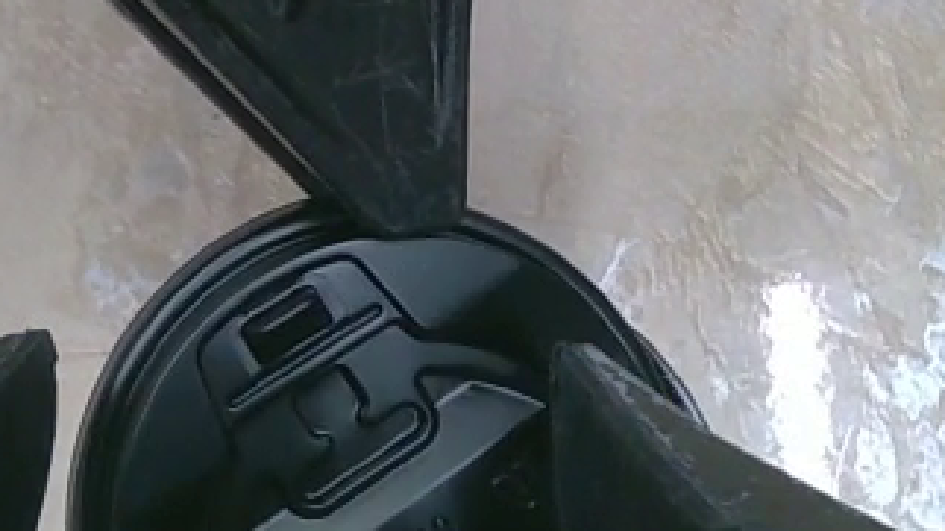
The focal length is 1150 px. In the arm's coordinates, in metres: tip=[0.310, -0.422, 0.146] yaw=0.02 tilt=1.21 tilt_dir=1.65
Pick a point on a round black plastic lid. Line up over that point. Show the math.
Round black plastic lid: pixel (315, 526)
Where the gripper would land: (309, 384)
Error right in the image ≈ 0.000 m
Error up in the image ≈ -0.018 m
Image right, in the arm's axes = (cos(yaw), sin(yaw)) = (cos(0.02), sin(0.02)) = (1.000, 0.020)
Image up, in the arm's axes = (-sin(yaw), cos(yaw)) = (-0.020, 1.000)
Move = error right · image right + error up · image up = 0.000 · (1.000, 0.020) + (-0.018) · (-0.020, 1.000) = (0.000, -0.018) m
Goal = tip + move = (0.310, -0.422) + (0.000, -0.018) = (0.310, -0.440) m
Length of the move = √(0.000² + (-0.018)²) = 0.018 m
Lined up before moving (within 0.02 m)? 0.018 < 0.02, so yes
